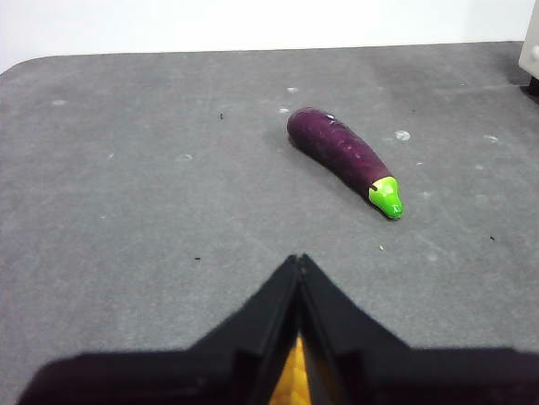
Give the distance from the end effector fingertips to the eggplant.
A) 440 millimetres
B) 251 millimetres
B

